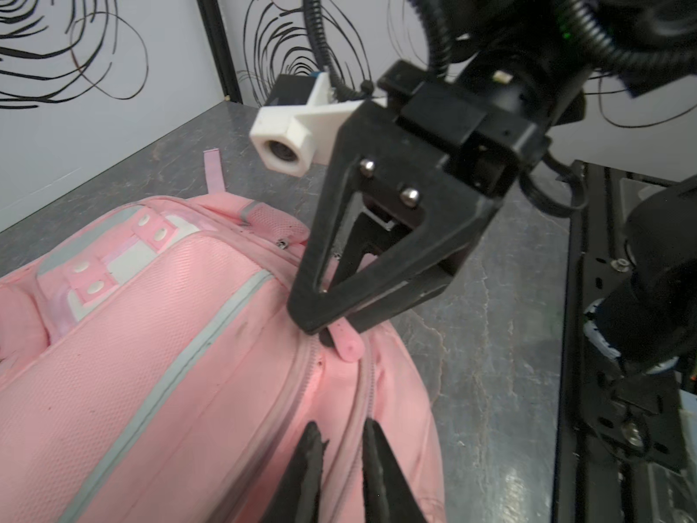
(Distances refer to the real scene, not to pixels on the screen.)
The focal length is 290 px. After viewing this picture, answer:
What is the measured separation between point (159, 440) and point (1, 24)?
0.587 m

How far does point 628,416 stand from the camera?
24.0 cm

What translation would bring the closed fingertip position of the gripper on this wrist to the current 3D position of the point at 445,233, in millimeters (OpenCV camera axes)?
(37, -61, 11)

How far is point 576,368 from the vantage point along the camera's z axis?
271mm

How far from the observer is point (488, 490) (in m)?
0.219

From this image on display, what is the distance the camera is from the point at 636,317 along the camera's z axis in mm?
238

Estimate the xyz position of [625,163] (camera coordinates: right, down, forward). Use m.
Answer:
(0.422, -0.141, 0.455)

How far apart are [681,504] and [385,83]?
0.332 m

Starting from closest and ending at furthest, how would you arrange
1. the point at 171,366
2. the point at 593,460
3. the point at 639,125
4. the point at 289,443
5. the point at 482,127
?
the point at 482,127 → the point at 289,443 → the point at 171,366 → the point at 593,460 → the point at 639,125

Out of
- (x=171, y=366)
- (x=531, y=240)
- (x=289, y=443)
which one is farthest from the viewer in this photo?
(x=531, y=240)

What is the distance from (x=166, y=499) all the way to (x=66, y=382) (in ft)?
0.273

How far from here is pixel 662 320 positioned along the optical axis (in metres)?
0.219

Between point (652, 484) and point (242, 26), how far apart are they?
33.58 inches

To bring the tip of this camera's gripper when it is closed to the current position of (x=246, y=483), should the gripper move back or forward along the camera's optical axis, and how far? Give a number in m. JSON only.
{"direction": "forward", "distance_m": 0.031}

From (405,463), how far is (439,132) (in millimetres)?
143

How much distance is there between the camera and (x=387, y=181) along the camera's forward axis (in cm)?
11.4

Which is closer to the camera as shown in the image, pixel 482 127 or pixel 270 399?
pixel 482 127

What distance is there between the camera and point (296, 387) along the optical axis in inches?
5.55

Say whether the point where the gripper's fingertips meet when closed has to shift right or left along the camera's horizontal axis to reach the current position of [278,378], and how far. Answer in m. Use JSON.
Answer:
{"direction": "left", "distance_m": 0.032}

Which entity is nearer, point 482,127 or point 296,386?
point 482,127

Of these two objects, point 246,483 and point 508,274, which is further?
point 508,274

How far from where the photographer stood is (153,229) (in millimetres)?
219

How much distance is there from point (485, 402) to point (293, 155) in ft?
0.814

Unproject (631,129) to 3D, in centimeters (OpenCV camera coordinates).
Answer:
(40.5, -17.7, 42.7)

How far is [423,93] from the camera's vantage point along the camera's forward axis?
0.114 m

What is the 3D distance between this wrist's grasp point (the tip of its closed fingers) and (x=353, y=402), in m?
0.049

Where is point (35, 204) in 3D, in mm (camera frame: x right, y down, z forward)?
(-505, -86, 458)
